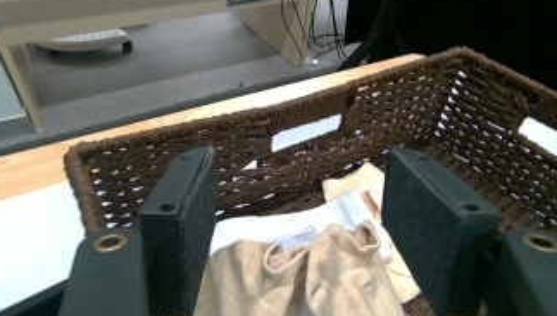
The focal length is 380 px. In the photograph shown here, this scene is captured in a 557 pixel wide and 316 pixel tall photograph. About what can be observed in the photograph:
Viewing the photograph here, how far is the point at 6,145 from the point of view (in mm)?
1263

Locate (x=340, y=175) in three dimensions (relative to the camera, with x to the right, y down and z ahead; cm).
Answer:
(6.4, 1.8, 39.2)

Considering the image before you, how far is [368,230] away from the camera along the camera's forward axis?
0.272m

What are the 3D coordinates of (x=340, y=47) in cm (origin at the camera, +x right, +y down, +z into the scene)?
(31.1, -55.9, 190.4)

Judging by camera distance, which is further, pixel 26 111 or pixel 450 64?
pixel 26 111

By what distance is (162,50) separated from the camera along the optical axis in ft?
6.149

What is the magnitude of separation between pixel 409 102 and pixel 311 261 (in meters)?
0.226

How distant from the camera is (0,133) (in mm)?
1294

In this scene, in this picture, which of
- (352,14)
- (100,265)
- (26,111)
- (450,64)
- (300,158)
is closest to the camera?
(100,265)

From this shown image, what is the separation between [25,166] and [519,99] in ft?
1.670

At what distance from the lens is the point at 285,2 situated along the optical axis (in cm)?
161.3

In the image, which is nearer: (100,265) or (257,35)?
(100,265)

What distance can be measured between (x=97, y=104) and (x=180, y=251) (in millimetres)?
1617

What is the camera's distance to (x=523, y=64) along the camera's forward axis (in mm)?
1281

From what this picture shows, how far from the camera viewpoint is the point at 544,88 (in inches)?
13.13

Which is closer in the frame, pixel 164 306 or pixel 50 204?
pixel 164 306

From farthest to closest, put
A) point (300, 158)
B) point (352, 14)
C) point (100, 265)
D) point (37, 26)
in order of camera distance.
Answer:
point (352, 14) > point (37, 26) > point (300, 158) > point (100, 265)

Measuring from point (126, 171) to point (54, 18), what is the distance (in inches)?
48.42

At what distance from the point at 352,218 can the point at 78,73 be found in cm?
171.3

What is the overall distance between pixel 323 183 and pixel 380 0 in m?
1.402

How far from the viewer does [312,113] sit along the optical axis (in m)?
0.323

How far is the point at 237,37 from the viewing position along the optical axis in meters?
2.041

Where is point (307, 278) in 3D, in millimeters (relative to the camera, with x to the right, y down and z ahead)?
(17, 73, 229)
